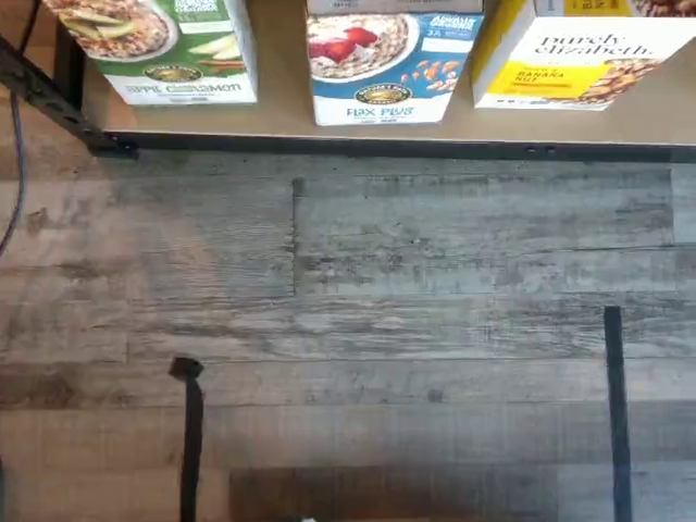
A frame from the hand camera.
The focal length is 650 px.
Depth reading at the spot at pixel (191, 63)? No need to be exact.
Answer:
55 centimeters.
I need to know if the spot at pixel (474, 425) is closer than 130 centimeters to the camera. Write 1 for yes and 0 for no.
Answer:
1
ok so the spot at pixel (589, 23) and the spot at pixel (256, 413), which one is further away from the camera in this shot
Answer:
The spot at pixel (256, 413).
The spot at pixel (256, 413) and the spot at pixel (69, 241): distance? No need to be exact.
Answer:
28 centimeters.
